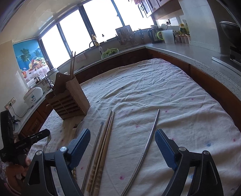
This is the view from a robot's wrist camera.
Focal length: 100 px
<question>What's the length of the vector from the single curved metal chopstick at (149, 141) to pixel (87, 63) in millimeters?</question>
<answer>1916 mm</answer>
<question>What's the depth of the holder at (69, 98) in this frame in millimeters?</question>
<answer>292 mm</answer>
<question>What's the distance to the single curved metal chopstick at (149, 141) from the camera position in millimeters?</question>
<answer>169 mm</answer>
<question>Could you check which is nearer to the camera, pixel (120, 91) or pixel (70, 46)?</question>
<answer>Pixel (120, 91)</answer>
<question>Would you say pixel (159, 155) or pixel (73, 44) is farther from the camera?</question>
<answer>Pixel (73, 44)</answer>
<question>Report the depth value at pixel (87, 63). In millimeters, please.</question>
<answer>1759 mm</answer>
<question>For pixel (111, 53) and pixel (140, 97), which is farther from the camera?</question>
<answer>Pixel (111, 53)</answer>
